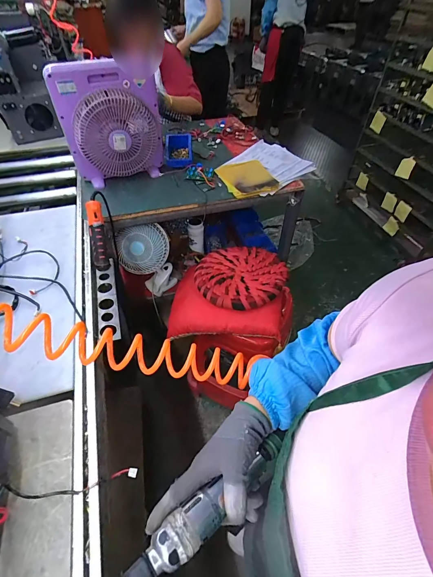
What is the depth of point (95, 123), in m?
0.918
